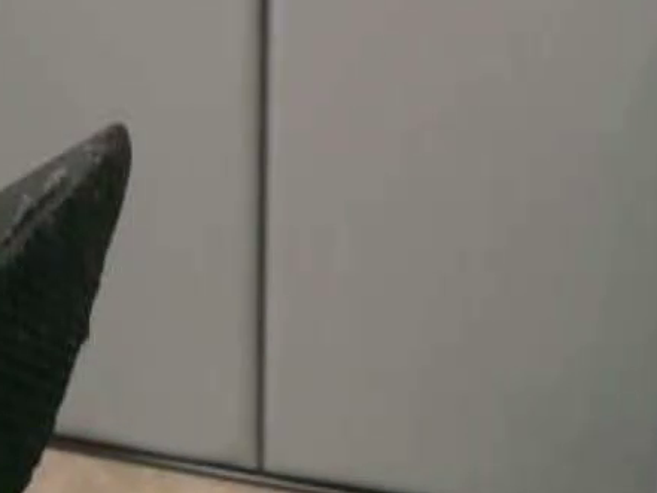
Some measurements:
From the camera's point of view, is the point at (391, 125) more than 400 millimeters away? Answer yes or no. Yes.
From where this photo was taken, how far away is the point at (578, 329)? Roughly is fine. 686 millimeters.
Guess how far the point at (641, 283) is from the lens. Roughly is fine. 656 millimeters.
